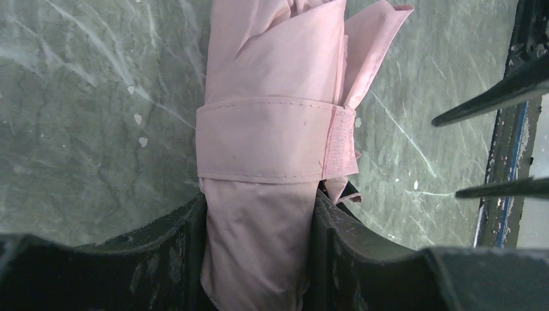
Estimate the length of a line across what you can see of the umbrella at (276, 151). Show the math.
Actual span ≈ 7.3 cm
Edges: (195, 140), (356, 163)
Apparent span = √((356 - 195)² + (163 - 140)²) = 163 px
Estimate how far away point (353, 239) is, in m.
0.079
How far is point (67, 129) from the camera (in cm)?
11.6
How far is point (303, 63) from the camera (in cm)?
10.0
